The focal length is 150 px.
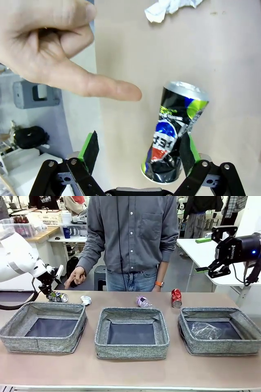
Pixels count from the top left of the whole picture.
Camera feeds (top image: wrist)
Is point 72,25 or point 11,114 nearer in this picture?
point 72,25

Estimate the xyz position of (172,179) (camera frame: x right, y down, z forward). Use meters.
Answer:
(0.047, 0.092, 0.152)

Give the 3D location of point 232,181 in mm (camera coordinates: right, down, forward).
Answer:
(65, 53, 70)

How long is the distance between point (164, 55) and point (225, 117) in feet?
0.35

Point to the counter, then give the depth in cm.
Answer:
[228,61], 14.6 cm

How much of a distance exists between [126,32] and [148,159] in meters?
0.16

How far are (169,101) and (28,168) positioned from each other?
1.96m

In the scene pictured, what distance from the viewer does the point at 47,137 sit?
5.748 feet

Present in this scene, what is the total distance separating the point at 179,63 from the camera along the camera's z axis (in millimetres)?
170

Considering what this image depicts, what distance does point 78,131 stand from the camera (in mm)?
1477

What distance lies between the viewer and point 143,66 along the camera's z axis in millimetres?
187

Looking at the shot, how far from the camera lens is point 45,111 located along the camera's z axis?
5.442 ft

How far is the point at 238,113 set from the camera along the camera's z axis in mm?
151

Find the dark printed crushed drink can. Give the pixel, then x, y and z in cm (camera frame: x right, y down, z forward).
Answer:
(176,130), at (4.2, 3.0, 13.7)

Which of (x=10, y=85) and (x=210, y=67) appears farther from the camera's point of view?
(x=10, y=85)

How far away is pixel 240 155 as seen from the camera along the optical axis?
155 mm

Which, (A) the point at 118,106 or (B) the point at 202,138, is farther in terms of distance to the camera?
(A) the point at 118,106

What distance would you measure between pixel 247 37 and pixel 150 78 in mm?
142

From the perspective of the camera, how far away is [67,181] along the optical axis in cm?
9.0
